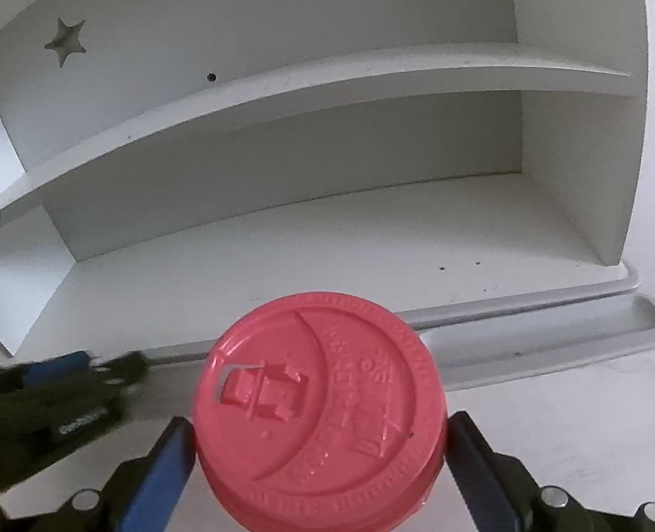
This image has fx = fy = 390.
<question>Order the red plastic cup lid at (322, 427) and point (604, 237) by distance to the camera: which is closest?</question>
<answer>The red plastic cup lid at (322, 427)</answer>
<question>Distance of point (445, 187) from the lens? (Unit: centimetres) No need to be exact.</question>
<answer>Around 32 centimetres</answer>
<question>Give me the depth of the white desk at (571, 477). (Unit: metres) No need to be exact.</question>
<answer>Around 0.11 metres</answer>
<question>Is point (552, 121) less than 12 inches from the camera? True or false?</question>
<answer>True</answer>
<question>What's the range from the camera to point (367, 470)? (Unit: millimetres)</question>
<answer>Around 86 millimetres</answer>
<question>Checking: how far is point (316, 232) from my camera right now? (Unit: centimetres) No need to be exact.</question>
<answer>Around 29 centimetres</answer>
